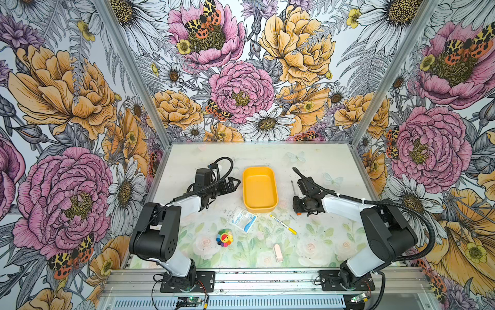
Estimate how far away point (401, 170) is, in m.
0.888
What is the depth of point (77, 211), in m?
0.631
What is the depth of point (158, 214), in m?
0.522
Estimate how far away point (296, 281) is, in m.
0.771
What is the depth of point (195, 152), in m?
1.207
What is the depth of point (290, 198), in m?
0.995
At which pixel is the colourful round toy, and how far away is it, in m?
(224, 237), 0.849 m
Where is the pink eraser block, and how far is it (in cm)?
(279, 256), 79.1 cm
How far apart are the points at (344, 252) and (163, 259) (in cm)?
72.0
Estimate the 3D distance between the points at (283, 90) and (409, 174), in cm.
68.7
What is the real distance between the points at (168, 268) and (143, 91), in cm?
82.9
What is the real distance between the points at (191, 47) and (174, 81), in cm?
19.8
